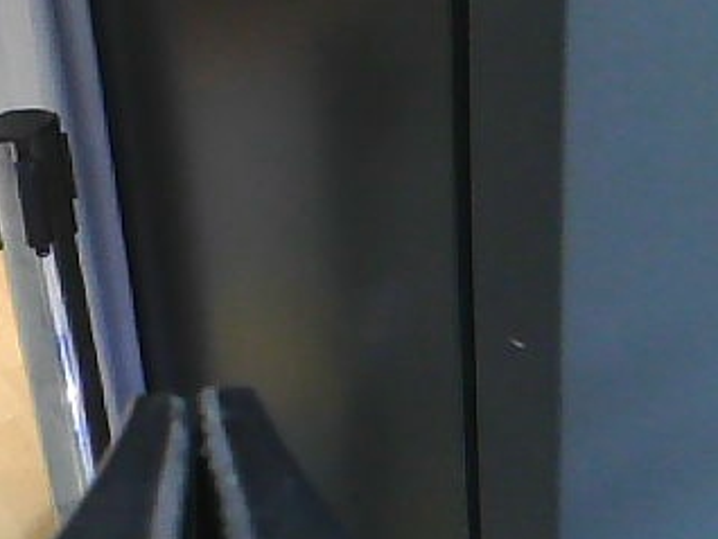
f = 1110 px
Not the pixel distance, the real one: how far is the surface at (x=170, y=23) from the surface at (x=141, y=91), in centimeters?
about 11.5cm
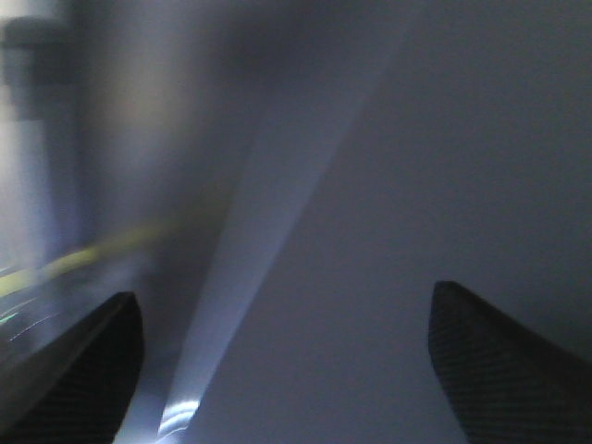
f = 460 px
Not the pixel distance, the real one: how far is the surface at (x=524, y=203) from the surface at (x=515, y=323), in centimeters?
about 13.9cm
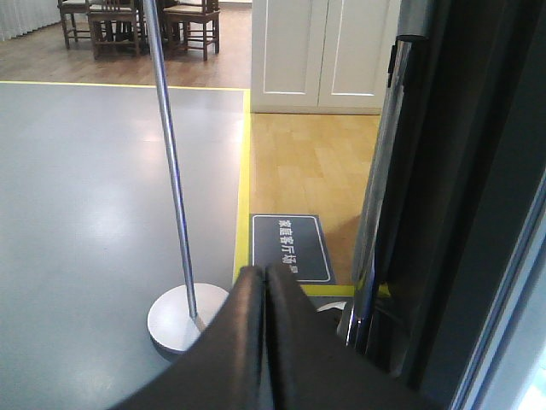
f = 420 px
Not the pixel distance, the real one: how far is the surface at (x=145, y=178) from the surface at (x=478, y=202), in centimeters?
about 194.6cm
